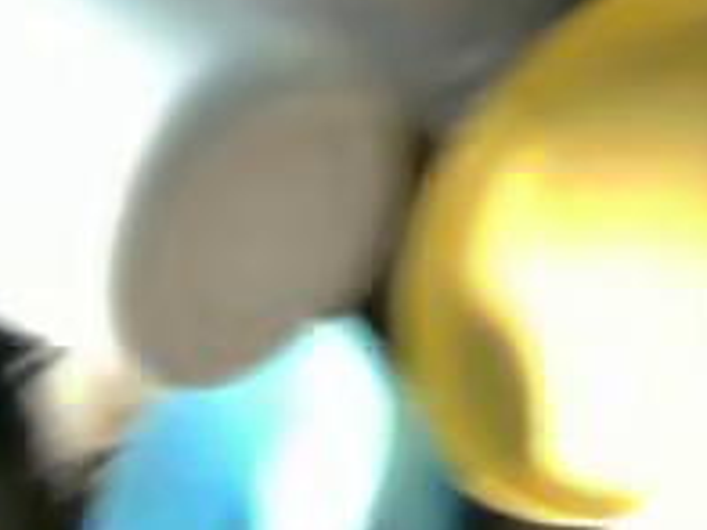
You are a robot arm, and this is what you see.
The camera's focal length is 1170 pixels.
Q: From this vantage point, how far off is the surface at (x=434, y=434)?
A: The surface at (x=434, y=434) sits about 13.9 in away.
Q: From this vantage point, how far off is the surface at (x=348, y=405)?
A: The surface at (x=348, y=405) sits about 15.2 in away.
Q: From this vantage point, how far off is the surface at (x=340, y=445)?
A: The surface at (x=340, y=445) sits about 15.4 in away.
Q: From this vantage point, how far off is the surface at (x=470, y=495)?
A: The surface at (x=470, y=495) sits about 13.8 in away.
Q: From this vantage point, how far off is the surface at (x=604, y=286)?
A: The surface at (x=604, y=286) sits about 13.7 in away.
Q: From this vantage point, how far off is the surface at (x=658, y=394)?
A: The surface at (x=658, y=394) sits about 12.5 in away.
